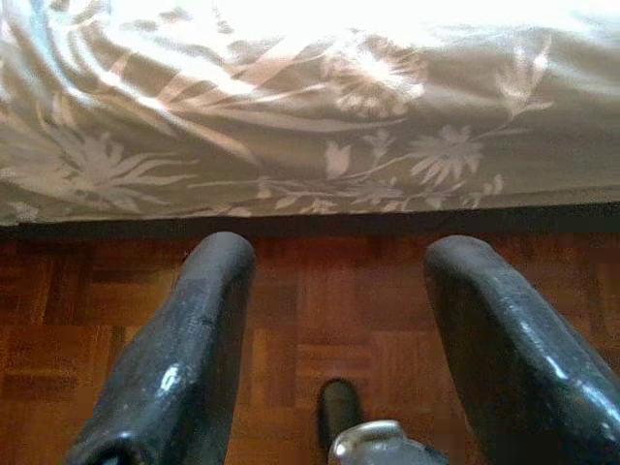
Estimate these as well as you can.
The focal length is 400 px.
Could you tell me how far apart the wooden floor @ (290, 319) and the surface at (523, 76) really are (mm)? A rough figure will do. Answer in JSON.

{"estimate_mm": 519}

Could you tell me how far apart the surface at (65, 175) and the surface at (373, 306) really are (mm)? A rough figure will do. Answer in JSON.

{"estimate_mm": 511}

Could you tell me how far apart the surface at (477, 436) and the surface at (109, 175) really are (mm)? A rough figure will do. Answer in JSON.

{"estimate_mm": 412}

